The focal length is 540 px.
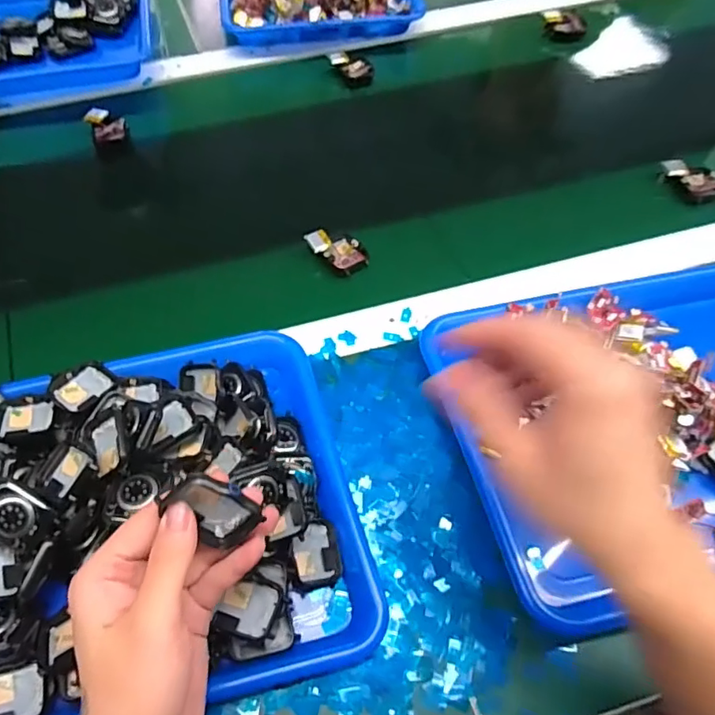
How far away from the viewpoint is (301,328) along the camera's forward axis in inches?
18.38

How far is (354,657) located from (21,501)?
0.758 ft

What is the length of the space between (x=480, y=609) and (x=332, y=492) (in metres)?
0.124

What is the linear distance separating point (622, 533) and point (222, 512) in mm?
184

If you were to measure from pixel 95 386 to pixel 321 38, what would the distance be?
531 mm

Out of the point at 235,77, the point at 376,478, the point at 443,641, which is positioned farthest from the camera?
the point at 235,77

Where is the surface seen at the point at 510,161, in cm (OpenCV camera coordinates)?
(28.3, -36.1, 116.1)

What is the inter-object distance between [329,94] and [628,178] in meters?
0.340

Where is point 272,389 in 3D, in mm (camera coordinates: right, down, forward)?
(-70, 29, 425)

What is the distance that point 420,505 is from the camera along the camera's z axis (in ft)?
1.266

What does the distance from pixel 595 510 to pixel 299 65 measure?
0.640 meters

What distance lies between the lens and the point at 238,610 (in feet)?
0.978

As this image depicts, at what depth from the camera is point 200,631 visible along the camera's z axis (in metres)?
0.258

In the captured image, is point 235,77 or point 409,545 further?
point 235,77

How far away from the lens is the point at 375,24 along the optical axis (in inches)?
28.45

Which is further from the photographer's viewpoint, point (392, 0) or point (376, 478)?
point (392, 0)

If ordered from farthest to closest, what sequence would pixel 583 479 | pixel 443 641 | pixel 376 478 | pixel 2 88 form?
pixel 2 88
pixel 376 478
pixel 443 641
pixel 583 479

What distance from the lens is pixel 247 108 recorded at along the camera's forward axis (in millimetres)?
697

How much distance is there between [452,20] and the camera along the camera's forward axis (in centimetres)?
76.8

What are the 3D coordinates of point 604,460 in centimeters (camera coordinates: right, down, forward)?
(10.4, 4.7, 24.3)

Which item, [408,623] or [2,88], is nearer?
[408,623]

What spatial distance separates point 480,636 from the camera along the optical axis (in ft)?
1.115

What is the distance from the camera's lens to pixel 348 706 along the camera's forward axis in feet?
1.000
